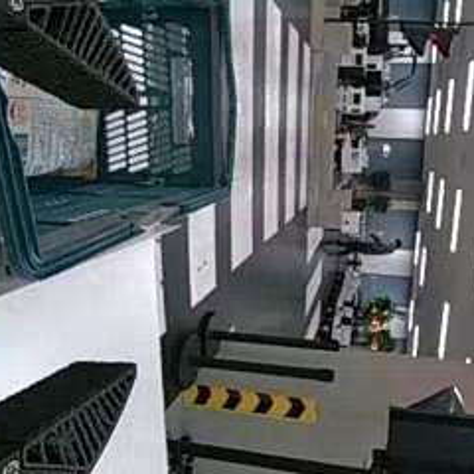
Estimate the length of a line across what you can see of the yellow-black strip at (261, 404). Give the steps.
True span ≈ 79.0 cm
Endpoints: (184, 394), (315, 411)
Span in the image = √((315 - 184)² + (411 - 394)²) = 132 px
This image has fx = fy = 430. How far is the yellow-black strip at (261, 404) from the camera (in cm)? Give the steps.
Depth = focal length × true span / span in the image = 430 × 79.0 / 132 = 257.3 cm
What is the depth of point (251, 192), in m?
3.642
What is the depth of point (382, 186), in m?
12.154
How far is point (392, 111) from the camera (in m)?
11.800
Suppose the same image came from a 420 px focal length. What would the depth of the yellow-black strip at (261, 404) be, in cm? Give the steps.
Depth = focal length × true span / span in the image = 420 × 79.0 / 132 = 251.4 cm
